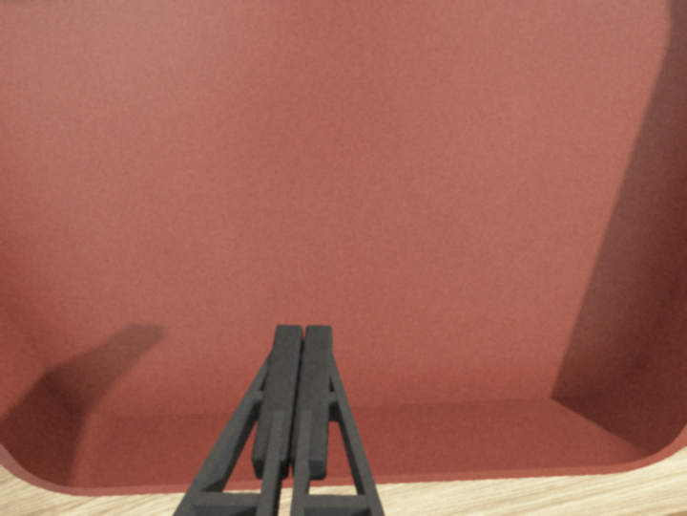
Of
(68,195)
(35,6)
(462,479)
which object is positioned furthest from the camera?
(462,479)

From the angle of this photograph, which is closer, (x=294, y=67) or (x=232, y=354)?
(x=294, y=67)

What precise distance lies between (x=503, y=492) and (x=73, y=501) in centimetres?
24.8

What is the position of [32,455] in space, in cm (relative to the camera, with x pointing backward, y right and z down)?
(-18.3, -12.4, 7.8)

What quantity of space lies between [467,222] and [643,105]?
0.194ft

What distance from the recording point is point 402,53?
122mm

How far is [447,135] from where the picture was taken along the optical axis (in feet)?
0.45

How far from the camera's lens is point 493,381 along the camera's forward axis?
202 millimetres

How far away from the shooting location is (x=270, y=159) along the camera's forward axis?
139 millimetres

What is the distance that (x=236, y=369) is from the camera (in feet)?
0.64

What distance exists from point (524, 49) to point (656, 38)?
3.5 cm

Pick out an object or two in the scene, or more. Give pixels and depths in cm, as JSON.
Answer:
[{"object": "tray", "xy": [349, 210], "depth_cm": 15.0}]

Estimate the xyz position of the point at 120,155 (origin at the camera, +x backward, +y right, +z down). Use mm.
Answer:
(-138, -67, -31)

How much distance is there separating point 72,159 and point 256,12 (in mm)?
71

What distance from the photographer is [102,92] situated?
0.417 ft

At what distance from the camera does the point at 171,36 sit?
11.9cm

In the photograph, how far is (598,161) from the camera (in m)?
0.14

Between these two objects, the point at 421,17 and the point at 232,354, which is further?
the point at 232,354
